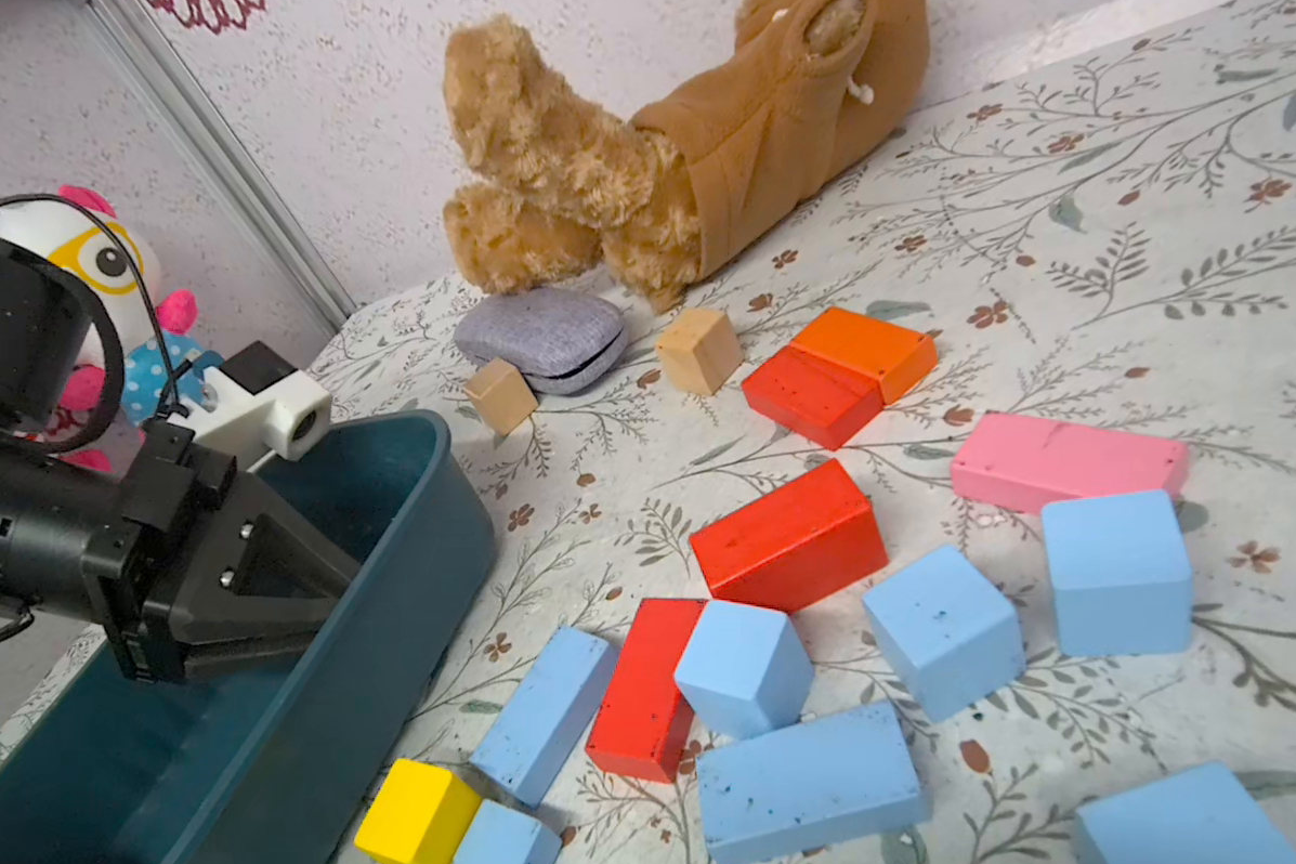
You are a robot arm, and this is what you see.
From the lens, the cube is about 8 inches away.
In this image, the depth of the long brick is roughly 8 inches.
